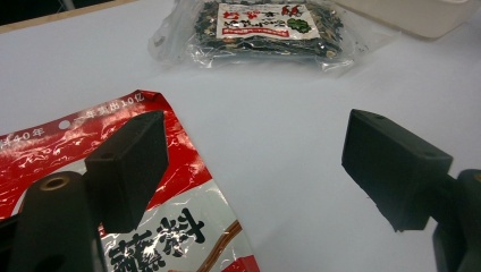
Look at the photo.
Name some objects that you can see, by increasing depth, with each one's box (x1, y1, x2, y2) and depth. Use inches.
red seasoning packet: [0, 91, 260, 272], 6.0 in
clear plastic food bag: [149, 0, 382, 70], 11.4 in

